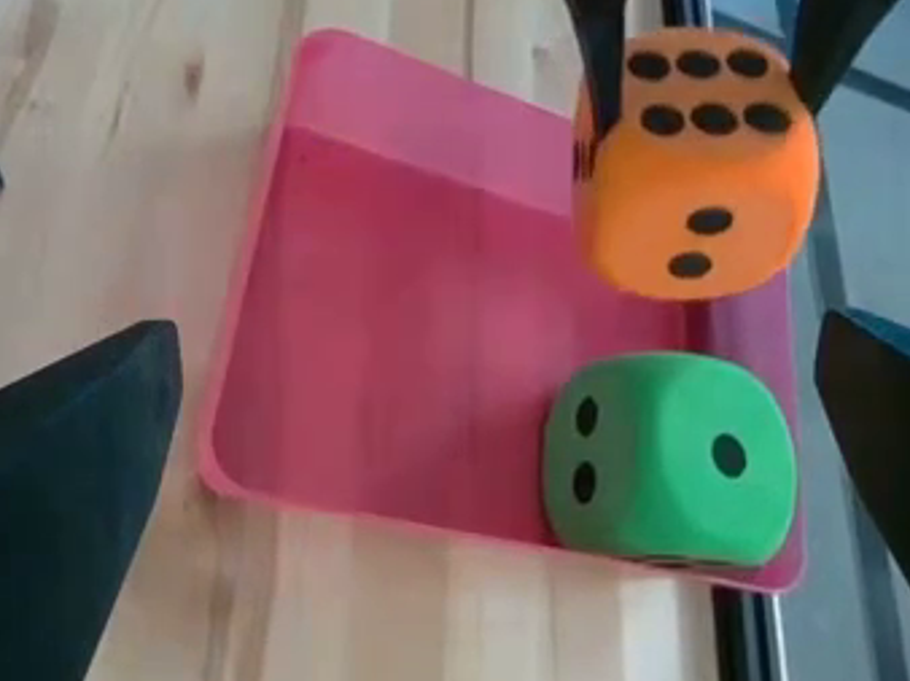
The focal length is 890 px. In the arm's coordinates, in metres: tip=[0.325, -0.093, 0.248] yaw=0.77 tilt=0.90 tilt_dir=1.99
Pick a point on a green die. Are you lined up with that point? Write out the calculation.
Green die: at (663, 461)
Going straight down, the gripper lands at: (181, 559)
Gap right in the image ≈ 0.164 m
Gap up in the image ≈ 0.036 m
Image right, in the arm's axes = (cos(yaw), sin(yaw)) = (cos(0.77), sin(0.77)) = (0.718, 0.696)
Image up, in the arm's axes = (-sin(yaw), cos(yaw)) = (-0.696, 0.718)
Move = gap right * image right + gap up * image up = 0.164 * (0.718, 0.696) + 0.036 * (-0.696, 0.718) = (0.093, 0.140) m
New position = tip + move = (0.325, -0.093) + (0.093, 0.140) = (0.418, 0.047) m
Length of the move = sqrt(0.093^2 + 0.140^2) = 0.168 m
Lined up (within 0.02 m)? 0.168 >= 0.02, so no
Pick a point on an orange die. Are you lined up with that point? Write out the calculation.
Orange die: at (698, 162)
Going straight down, the gripper lands at: (181, 559)
Gap right in the image ≈ 0.136 m
Gap up in the image ≈ 0.122 m
Image right, in the arm's axes = (cos(yaw), sin(yaw)) = (cos(0.77), sin(0.77)) = (0.718, 0.696)
Image up, in the arm's axes = (-sin(yaw), cos(yaw)) = (-0.696, 0.718)
Move = gap right * image right + gap up * image up = 0.136 * (0.718, 0.696) + 0.122 * (-0.696, 0.718) = (0.013, 0.182) m
New position = tip + move = (0.325, -0.093) + (0.013, 0.182) = (0.338, 0.089) m
Length of the move = sqrt(0.013^2 + 0.182^2) = 0.182 m
Lined up (within 0.02 m)? 0.182 >= 0.02, so no
